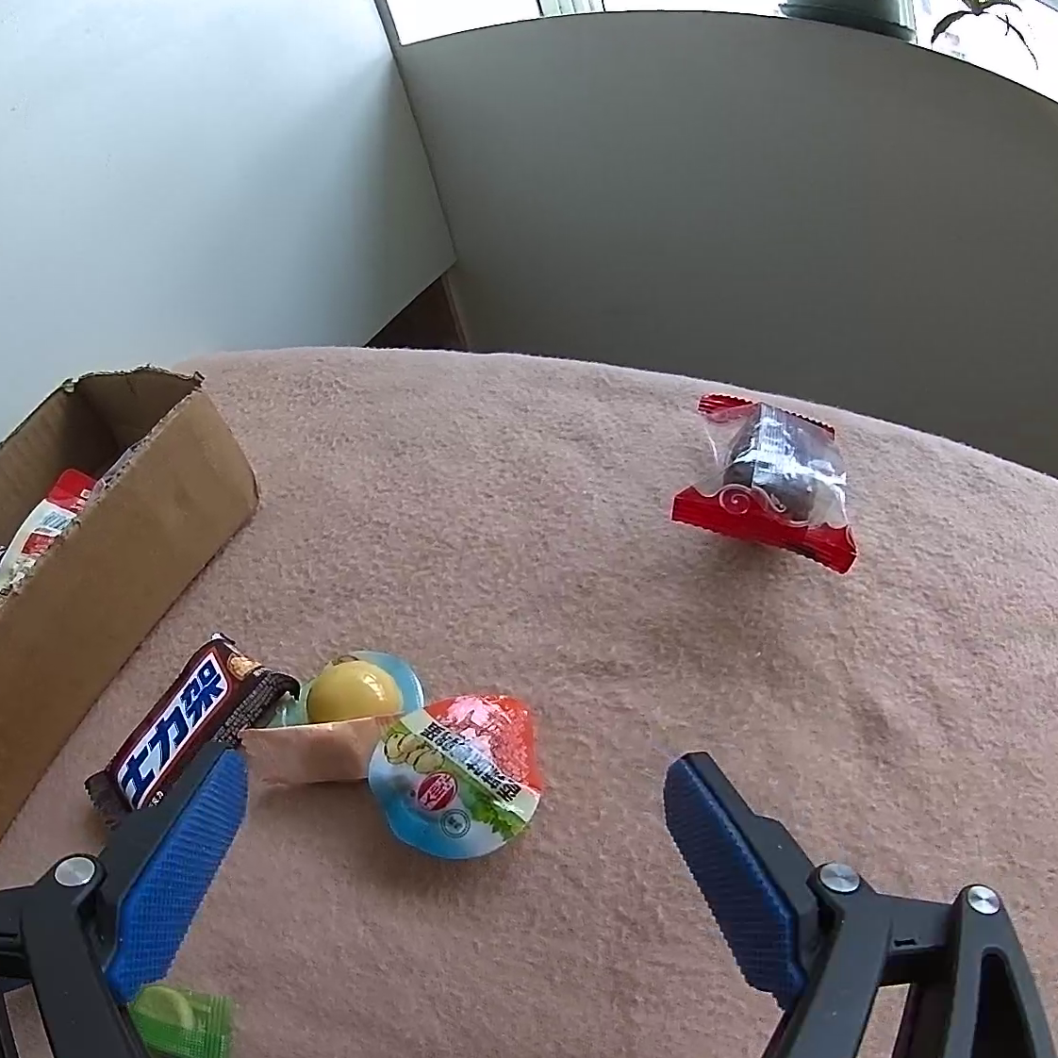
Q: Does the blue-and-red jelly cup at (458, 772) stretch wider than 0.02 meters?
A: yes
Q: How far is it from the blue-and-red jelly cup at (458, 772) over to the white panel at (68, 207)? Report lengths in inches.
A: 16.9 inches
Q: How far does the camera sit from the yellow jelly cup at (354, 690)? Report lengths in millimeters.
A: 155 millimeters
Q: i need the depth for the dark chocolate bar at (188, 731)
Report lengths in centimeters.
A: 15.7 centimeters
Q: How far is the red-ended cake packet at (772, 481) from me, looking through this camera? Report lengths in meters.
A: 0.140 meters
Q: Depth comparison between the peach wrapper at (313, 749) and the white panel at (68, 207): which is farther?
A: the white panel
